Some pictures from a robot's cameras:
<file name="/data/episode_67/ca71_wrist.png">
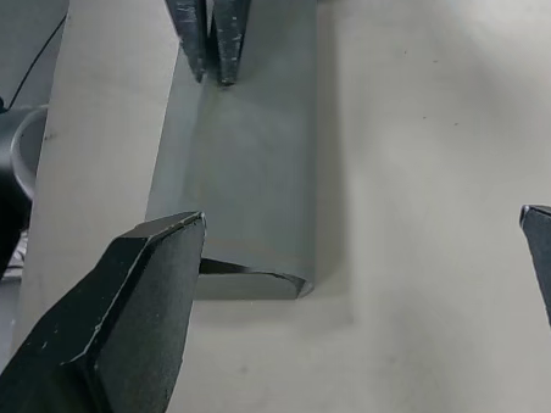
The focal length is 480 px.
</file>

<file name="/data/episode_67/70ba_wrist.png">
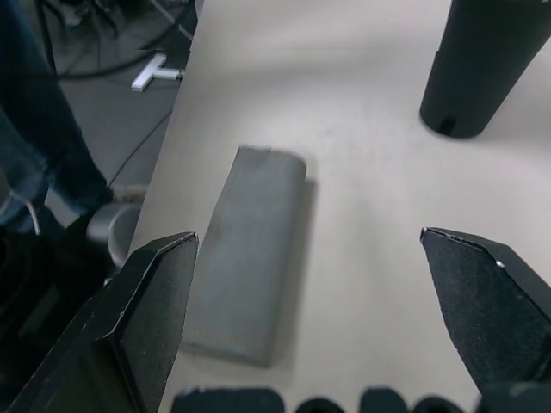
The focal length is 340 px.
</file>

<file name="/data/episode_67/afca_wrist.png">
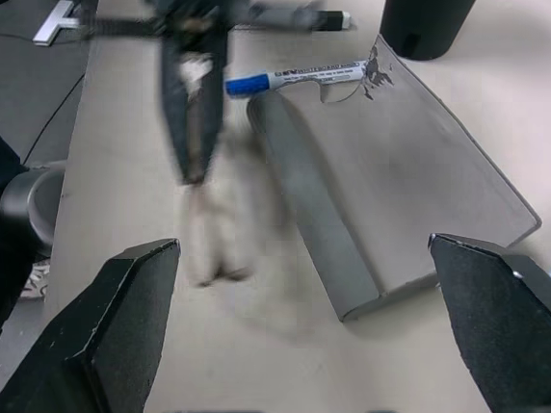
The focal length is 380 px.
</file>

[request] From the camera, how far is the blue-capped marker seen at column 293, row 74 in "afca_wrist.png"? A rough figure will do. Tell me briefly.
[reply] It's 11 in away.
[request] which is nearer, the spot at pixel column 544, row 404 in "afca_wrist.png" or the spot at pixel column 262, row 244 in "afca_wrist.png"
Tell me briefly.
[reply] The spot at pixel column 544, row 404 in "afca_wrist.png" is closest.
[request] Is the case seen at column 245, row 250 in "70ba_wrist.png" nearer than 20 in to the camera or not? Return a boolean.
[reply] True
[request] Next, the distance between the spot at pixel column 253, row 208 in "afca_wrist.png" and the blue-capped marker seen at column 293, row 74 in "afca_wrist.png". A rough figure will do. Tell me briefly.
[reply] It comes to 5 in.
